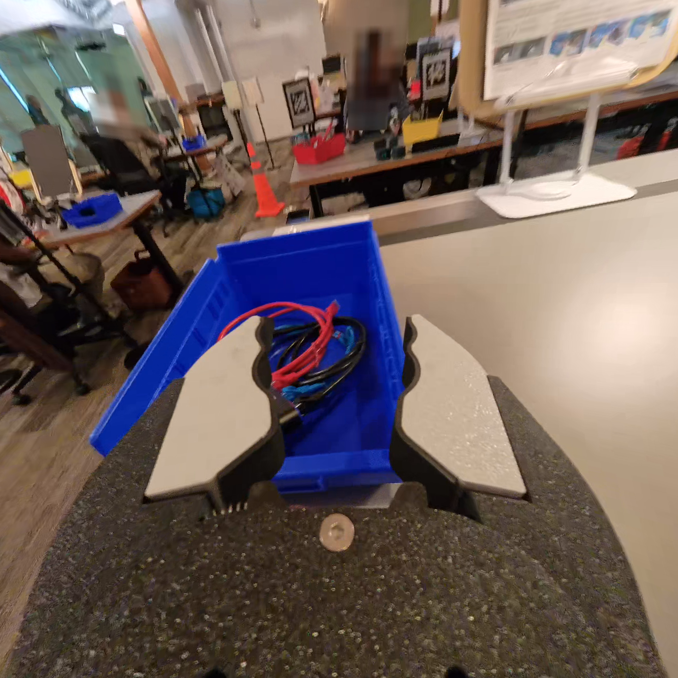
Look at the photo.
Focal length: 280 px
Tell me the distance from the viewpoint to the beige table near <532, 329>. 12.7 in
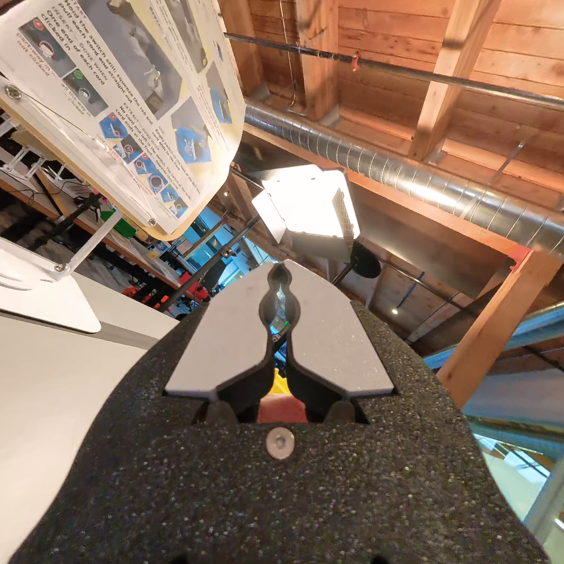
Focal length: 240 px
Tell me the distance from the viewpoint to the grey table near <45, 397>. 7.8 in
